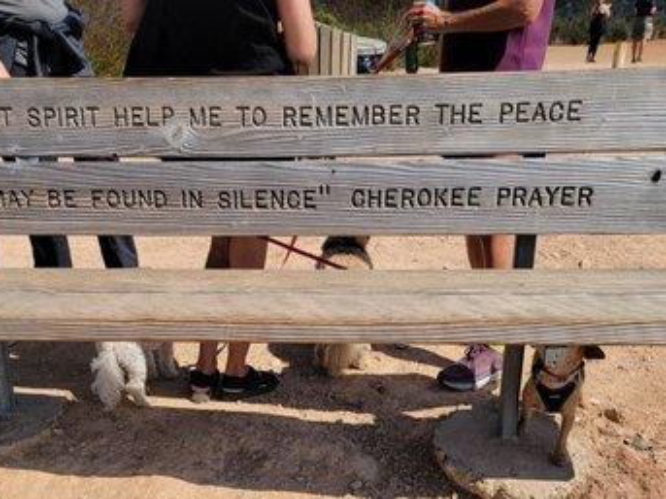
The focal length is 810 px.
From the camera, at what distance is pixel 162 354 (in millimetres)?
3224

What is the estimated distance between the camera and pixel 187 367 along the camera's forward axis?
3.35 m

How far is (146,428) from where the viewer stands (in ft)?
9.45

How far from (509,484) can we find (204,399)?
116 centimetres

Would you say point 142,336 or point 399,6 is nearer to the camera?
point 142,336

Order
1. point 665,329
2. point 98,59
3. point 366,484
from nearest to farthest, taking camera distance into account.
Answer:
point 665,329 → point 366,484 → point 98,59

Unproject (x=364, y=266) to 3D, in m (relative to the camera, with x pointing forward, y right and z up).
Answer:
(3.36, 0.13, -0.07)

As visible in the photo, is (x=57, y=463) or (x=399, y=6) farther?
(x=399, y=6)

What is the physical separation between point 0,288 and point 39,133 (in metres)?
0.53

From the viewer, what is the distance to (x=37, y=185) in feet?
8.71

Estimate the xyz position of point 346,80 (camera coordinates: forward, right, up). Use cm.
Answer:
(254, 4, 53)

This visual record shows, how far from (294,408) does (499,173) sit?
3.79 feet

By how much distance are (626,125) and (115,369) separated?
6.29ft

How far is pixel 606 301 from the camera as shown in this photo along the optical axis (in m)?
2.34

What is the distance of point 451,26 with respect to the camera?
2.80 metres

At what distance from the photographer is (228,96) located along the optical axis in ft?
8.45

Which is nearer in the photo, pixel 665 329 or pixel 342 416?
pixel 665 329

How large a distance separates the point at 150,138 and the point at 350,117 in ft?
2.15

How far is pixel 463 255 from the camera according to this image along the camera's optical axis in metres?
4.72

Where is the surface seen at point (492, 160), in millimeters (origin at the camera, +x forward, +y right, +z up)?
(2612, 498, 281)

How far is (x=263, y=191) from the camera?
2.66 metres

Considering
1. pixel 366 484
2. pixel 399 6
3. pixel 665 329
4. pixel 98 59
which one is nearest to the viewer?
pixel 665 329

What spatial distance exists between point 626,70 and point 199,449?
1.82 m
